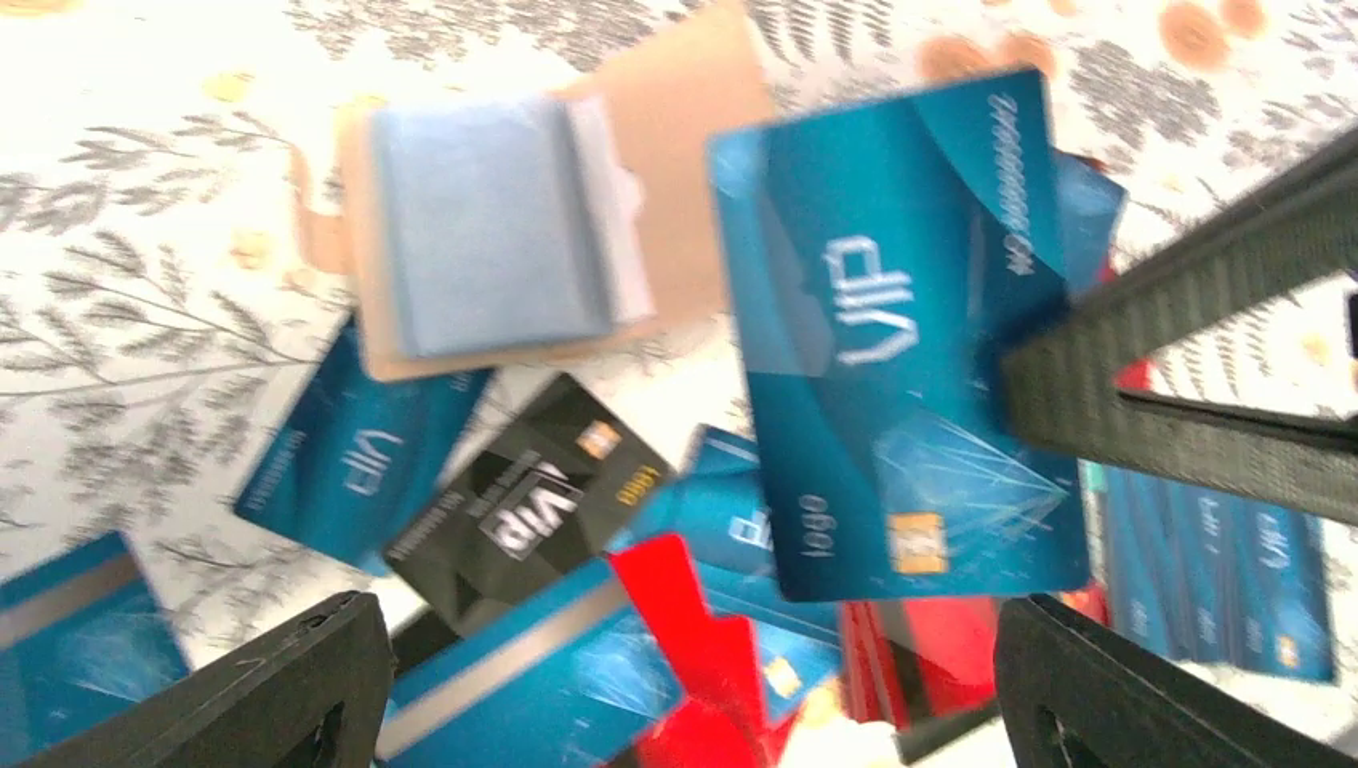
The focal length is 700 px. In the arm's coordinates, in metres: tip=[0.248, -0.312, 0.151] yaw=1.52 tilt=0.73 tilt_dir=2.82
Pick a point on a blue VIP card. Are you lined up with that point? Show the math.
Blue VIP card: at (337, 492)
Going straight down, the gripper lands at: (597, 594)
Error right in the image ~ -0.084 m
Error up in the image ~ 0.032 m
Image right, in the arm's axes = (cos(yaw), sin(yaw)) = (cos(1.52), sin(1.52)) = (0.051, 0.999)
Image up, in the arm's axes = (-sin(yaw), cos(yaw)) = (-0.999, 0.051)
Move = error right * image right + error up * image up = -0.084 * (0.051, 0.999) + 0.032 * (-0.999, 0.051) = (-0.036, -0.082) m
Goal = tip + move = (0.248, -0.312) + (-0.036, -0.082) = (0.212, -0.394) m
Length of the move = sqrt((-0.036)**2 + (-0.082)**2) = 0.090 m
Lined up (within 0.02 m)? 0.090 >= 0.02, so no
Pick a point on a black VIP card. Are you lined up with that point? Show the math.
Black VIP card: at (526, 516)
Going straight down, the gripper lands at: (597, 594)
Error right in the image ~ -0.024 m
Error up in the image ~ 0.025 m
Image right, in the arm's axes = (cos(yaw), sin(yaw)) = (cos(1.52), sin(1.52)) = (0.051, 0.999)
Image up, in the arm's axes = (-sin(yaw), cos(yaw)) = (-0.999, 0.051)
Move = error right * image right + error up * image up = -0.024 * (0.051, 0.999) + 0.025 * (-0.999, 0.051) = (-0.026, -0.023) m
Goal = tip + move = (0.248, -0.312) + (-0.026, -0.023) = (0.222, -0.335) m
Length of the move = sqrt((-0.026)**2 + (-0.023)**2) = 0.035 m
Lined up (within 0.02 m)? 0.035 >= 0.02, so no
